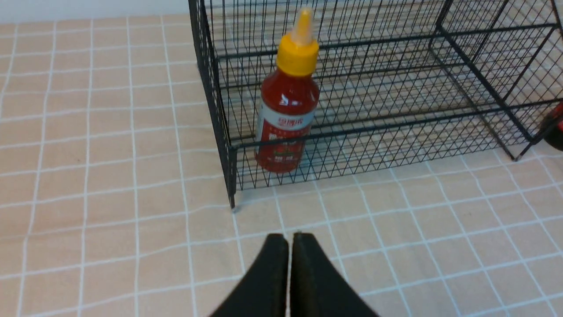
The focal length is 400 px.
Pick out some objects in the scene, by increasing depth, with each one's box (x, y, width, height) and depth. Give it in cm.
- red sauce bottle: [255, 8, 64, 165], 32.5 cm
- black wire basket: [189, 0, 374, 207], 56.7 cm

